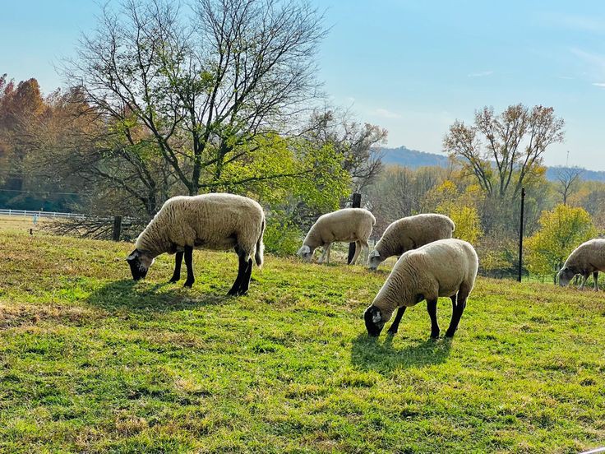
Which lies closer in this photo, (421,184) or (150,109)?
(150,109)

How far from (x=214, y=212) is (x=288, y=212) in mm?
19409

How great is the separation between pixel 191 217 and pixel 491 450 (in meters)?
7.49

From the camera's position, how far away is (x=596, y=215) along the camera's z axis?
214 feet

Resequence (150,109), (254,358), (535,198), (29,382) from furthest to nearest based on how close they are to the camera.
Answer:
(535,198) > (150,109) > (254,358) > (29,382)

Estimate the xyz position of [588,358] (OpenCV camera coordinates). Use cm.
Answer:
(448, 206, 837)

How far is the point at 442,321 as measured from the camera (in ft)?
33.6

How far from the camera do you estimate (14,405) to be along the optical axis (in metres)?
5.48

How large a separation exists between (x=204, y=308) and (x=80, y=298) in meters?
2.16

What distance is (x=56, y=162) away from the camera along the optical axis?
25.9 meters

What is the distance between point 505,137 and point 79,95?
41.8m

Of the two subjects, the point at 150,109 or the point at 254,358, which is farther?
the point at 150,109

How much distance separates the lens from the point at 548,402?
6.41m

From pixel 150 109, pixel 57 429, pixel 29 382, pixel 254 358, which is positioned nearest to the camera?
pixel 57 429

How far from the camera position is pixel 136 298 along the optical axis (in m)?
9.79

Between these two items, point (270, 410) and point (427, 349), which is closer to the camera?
point (270, 410)

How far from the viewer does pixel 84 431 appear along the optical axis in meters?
5.06

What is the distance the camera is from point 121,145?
2573 centimetres

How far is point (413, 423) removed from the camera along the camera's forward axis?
5.65 meters

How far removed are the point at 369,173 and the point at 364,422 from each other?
40.0 meters

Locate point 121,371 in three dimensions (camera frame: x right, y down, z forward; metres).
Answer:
(-2.18, 1.73, 6.41)

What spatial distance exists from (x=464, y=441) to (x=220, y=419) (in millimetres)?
2479

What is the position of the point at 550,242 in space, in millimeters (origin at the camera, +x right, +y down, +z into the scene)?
(19792, 1214, 42594)
